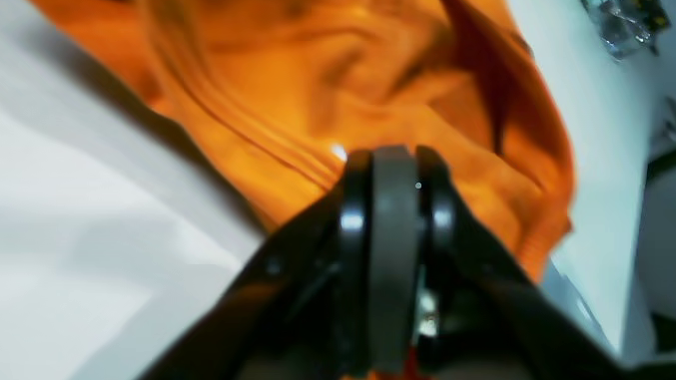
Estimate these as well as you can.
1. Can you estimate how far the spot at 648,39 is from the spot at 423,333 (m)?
0.972 m.
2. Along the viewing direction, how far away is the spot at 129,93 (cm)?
16.8 cm.
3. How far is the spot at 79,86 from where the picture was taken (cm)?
15.9 cm.
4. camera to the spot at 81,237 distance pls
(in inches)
5.6 in.
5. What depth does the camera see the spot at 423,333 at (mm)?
98 mm.
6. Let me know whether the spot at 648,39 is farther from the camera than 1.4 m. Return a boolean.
False
